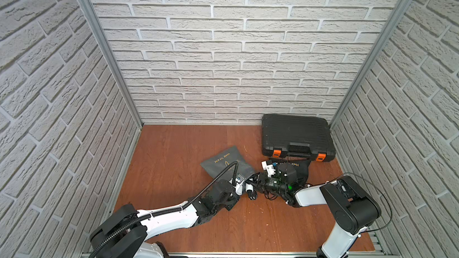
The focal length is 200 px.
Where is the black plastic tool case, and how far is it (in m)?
(314, 138), 1.069 m
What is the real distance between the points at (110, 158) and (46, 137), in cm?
36.4
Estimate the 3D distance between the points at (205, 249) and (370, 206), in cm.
59.3
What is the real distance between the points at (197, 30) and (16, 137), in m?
0.708
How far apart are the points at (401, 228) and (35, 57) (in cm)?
135.3
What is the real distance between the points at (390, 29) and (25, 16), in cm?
123.5
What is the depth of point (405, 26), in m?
0.768
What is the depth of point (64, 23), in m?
0.679
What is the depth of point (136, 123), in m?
1.217
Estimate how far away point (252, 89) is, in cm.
108.5
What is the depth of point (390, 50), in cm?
83.7
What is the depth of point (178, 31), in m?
0.858
